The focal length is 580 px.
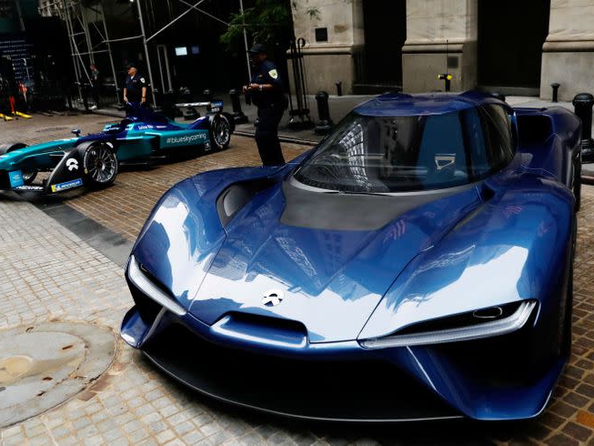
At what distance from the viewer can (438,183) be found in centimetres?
349

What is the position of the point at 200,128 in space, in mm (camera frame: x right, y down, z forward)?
(-1778, -1739, 10840)

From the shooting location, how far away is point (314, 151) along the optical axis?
4240 mm

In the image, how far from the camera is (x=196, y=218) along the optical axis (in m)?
3.58

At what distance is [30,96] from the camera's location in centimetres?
2388

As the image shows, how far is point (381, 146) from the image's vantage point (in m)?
3.81

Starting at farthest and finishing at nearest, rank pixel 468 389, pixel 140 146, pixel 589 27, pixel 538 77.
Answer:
pixel 538 77, pixel 589 27, pixel 140 146, pixel 468 389

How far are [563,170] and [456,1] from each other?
1231 centimetres

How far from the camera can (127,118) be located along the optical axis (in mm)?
10226

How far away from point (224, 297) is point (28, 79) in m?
26.5

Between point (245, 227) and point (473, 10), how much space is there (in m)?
13.9

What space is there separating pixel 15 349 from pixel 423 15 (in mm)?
14573

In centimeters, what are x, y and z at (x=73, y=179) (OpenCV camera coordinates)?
(-322, -62, 848)

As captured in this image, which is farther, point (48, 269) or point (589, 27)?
point (589, 27)

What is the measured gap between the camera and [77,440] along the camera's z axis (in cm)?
296

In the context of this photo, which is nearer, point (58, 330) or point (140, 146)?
point (58, 330)

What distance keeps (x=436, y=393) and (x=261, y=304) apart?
86 centimetres

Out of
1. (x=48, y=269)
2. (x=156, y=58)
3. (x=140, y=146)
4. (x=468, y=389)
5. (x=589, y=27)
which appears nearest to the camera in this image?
(x=468, y=389)

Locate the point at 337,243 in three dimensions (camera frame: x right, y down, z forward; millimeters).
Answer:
(211, 105, 3004)

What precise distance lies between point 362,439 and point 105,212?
18.8ft

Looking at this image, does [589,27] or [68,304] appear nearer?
[68,304]

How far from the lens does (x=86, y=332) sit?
162 inches

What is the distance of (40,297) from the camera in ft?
16.0
